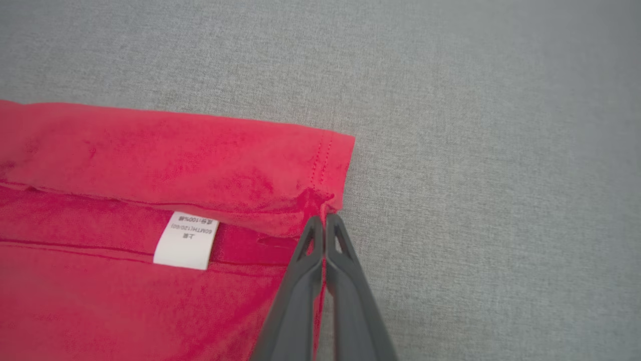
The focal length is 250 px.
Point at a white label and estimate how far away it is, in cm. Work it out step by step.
Pixel: (185, 241)
Edge pixels: (180, 266), (191, 215)
Size in pixels = sqrt((191 - 180)^2 + (266 - 215)^2) = 52 px
Physical size ≈ 2.5 cm
Depth = focal length * physical size / size in pixels = 250 * 2.5 / 52 = 12.0 cm
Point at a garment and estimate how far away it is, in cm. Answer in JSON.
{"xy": [150, 165], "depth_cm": 12.4}
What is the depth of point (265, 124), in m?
0.131
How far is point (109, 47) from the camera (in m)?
0.161
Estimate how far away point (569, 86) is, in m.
0.178
